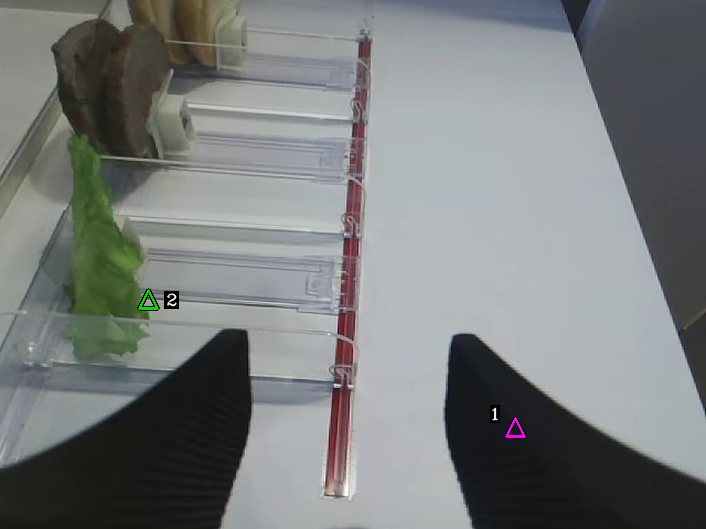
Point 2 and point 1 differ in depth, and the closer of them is point 1.
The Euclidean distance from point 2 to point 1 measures 28.6 cm.
